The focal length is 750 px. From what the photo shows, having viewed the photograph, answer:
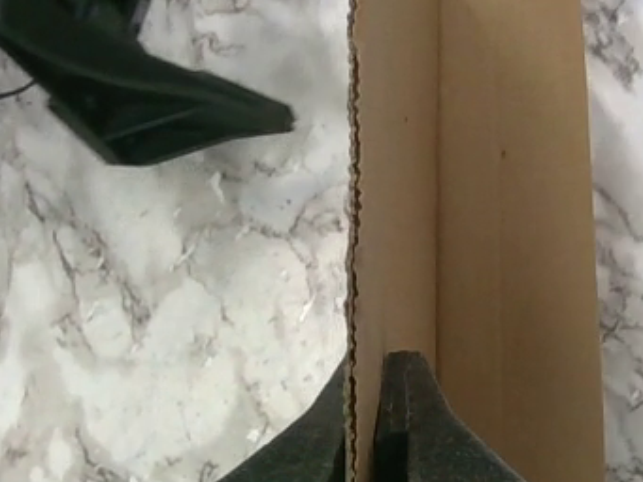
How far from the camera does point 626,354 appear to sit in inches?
11.34

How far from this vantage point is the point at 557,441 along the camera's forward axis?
197 millimetres

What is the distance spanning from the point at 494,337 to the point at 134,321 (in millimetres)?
236

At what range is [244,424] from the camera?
0.35 meters

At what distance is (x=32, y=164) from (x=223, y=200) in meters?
0.13

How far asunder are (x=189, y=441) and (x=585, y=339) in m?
0.22

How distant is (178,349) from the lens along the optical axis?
37.7cm

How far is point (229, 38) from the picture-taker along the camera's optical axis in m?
0.42

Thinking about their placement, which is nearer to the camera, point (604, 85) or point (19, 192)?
point (604, 85)

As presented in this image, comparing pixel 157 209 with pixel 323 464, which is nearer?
pixel 323 464

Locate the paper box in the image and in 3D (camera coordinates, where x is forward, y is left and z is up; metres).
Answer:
(500, 155), at (0.219, -0.054, 0.026)

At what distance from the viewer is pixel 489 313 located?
207 millimetres

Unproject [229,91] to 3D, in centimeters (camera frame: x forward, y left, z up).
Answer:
(31.0, 3.6, 6.0)

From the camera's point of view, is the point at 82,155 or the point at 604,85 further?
the point at 82,155

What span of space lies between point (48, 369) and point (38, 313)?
0.108ft

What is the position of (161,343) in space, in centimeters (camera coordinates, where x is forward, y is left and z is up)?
(38.2, 7.9, -5.2)

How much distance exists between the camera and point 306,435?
97 millimetres

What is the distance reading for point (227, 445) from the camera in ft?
1.15
